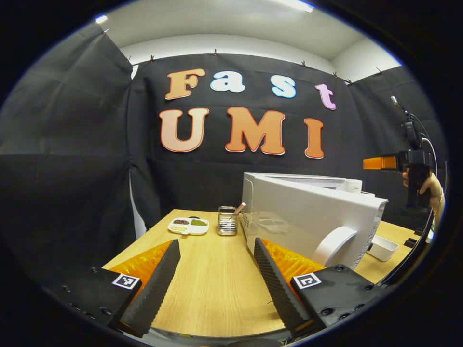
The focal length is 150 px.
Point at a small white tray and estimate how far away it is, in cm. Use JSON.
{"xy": [186, 229], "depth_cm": 54.1}
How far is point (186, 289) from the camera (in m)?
0.221
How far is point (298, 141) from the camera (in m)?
0.851
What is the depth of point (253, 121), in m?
0.853
